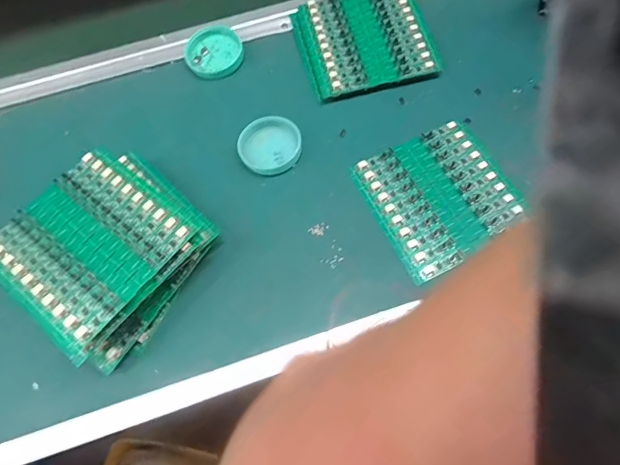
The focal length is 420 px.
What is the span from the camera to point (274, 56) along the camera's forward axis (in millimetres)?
501

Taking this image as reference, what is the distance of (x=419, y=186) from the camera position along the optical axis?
16.04 inches

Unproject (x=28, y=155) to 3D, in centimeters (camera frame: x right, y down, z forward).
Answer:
(-30.4, -8.4, 48.1)

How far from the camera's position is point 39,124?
19.42 inches

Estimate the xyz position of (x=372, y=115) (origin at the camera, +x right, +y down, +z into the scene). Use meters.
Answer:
(0.069, -0.126, 0.450)

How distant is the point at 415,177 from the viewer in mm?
412

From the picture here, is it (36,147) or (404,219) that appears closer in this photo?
(404,219)

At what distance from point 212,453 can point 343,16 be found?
897 mm

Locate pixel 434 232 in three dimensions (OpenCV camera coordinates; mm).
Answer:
(117, 0, 387)

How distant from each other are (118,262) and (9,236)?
0.337 feet

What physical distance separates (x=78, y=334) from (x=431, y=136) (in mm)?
361

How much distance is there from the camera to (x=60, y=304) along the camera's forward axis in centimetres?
34.5

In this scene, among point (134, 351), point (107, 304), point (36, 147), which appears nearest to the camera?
point (107, 304)

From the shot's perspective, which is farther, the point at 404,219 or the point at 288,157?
the point at 288,157

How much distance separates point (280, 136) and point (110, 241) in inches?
7.53

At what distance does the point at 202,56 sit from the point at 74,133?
16.9cm

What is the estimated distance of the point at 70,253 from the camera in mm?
363

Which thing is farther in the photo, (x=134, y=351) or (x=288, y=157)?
(x=288, y=157)

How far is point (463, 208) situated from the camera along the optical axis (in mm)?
395

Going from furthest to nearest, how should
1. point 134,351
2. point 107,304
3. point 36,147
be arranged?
point 36,147 → point 134,351 → point 107,304

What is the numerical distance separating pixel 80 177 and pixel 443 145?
13.62 inches

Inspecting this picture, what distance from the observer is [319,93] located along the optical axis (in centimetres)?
46.6

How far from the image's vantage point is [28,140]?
48.6 centimetres
